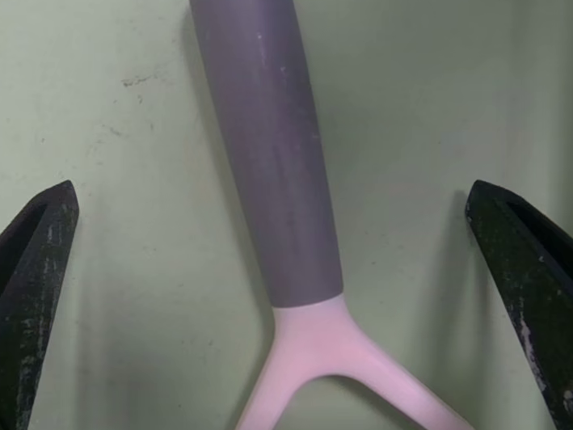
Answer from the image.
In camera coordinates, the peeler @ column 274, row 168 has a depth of 112mm.
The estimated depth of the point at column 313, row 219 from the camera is 115mm.
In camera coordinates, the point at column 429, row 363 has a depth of 129mm.
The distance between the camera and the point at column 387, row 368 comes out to 119mm.
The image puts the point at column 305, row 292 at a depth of 114mm.
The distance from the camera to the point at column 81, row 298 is 130mm.
